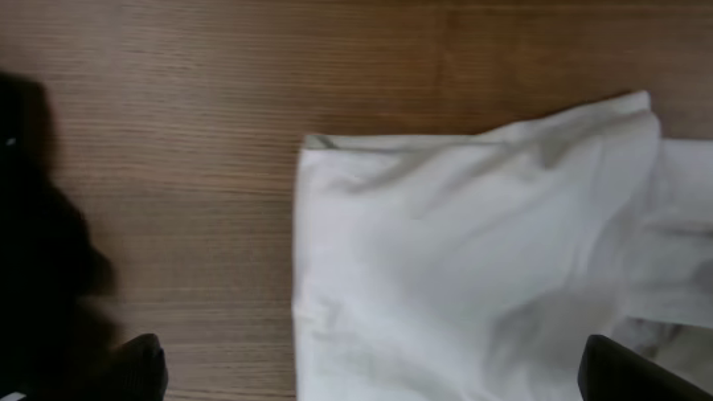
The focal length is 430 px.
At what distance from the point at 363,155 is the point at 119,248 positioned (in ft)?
0.479

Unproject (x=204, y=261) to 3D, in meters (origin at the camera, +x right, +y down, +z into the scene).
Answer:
(-0.085, 0.034, 0.245)

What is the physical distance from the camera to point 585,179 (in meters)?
0.227

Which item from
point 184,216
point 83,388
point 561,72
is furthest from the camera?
point 184,216

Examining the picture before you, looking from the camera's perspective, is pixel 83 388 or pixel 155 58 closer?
pixel 83 388

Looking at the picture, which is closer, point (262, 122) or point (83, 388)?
point (83, 388)

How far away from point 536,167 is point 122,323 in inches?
9.89

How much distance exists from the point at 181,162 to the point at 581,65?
0.710 feet

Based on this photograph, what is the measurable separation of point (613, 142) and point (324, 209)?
0.160 meters

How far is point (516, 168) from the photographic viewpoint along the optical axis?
22.8cm

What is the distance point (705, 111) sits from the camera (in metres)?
0.218

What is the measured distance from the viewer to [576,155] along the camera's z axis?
225 millimetres

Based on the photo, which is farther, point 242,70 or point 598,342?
point 242,70

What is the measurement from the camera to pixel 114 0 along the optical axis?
0.723ft

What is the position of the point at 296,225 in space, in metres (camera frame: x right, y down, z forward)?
(-0.032, 0.014, 0.239)

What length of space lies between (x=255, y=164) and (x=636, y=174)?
8.13 inches

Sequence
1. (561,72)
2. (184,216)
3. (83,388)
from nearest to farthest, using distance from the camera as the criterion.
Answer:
(83,388)
(561,72)
(184,216)

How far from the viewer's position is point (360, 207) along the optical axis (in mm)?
235

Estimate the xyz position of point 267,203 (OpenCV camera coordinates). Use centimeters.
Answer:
(-4.8, 0.2, 23.7)

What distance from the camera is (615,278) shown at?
237 millimetres

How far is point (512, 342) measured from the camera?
24.7cm

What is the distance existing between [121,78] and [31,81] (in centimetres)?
4.7

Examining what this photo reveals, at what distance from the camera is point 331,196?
0.770ft
